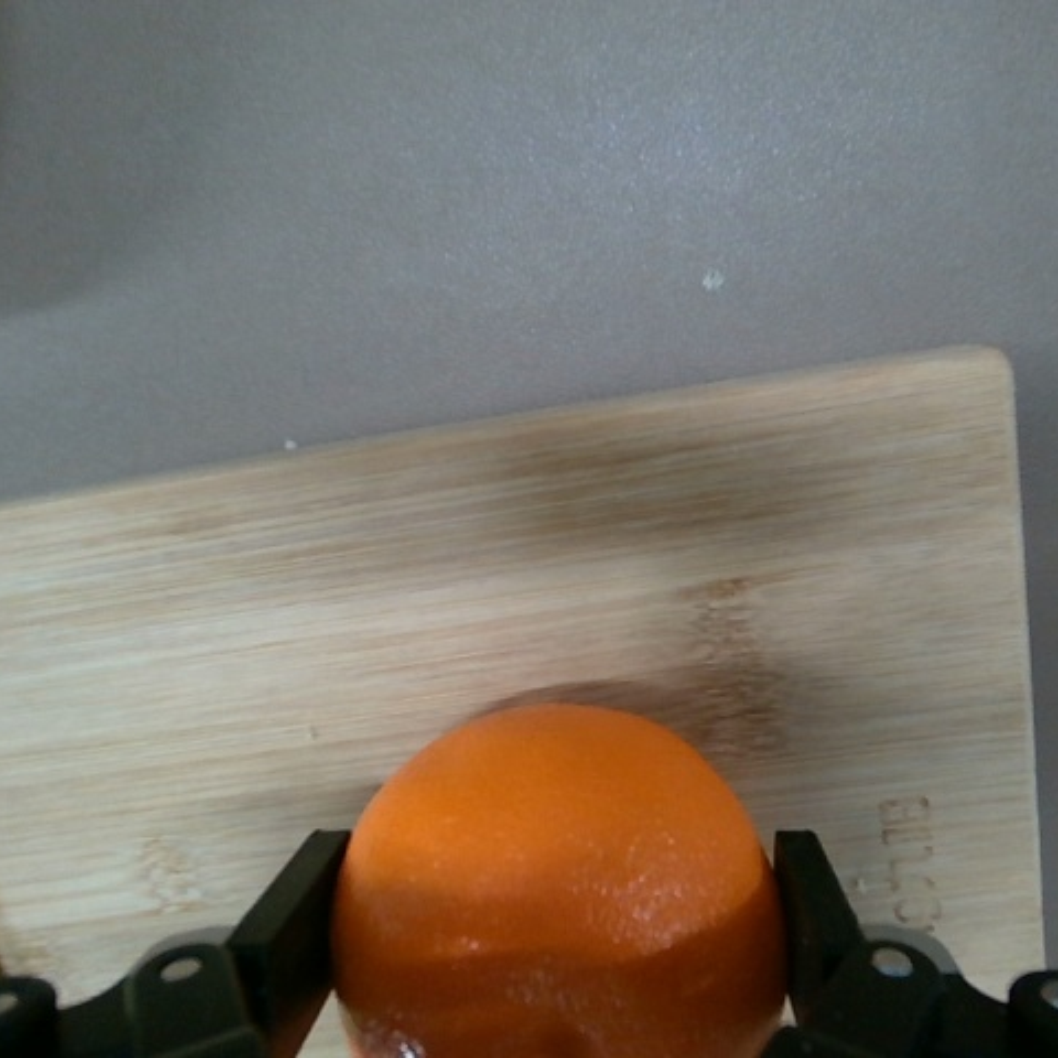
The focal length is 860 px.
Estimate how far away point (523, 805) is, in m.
0.127
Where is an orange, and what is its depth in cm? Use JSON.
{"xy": [558, 893], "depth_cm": 11.9}
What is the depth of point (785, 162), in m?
0.155
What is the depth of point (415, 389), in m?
0.166
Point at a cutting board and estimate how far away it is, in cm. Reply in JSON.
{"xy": [173, 673], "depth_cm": 16.9}
